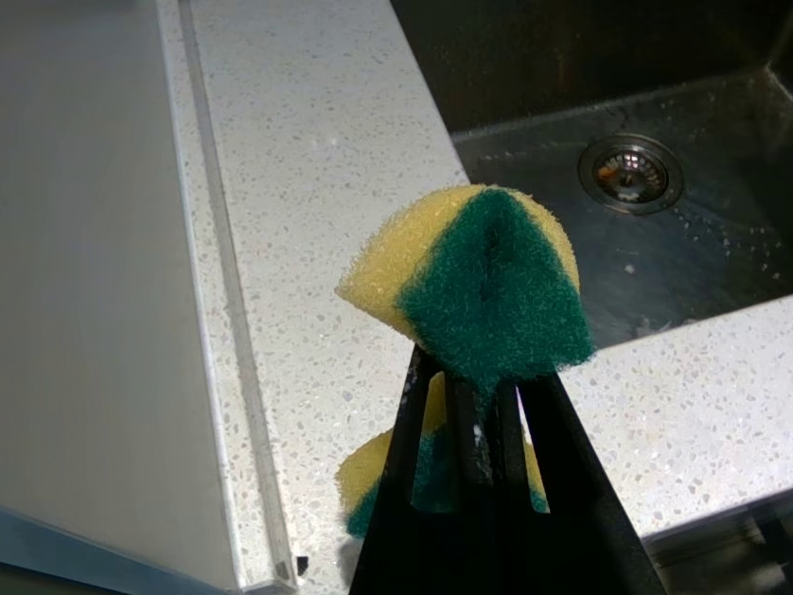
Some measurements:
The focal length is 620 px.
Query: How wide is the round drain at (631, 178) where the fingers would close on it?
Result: I'd put it at 11.7 centimetres.
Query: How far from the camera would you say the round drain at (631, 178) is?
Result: Depth: 69.6 centimetres.
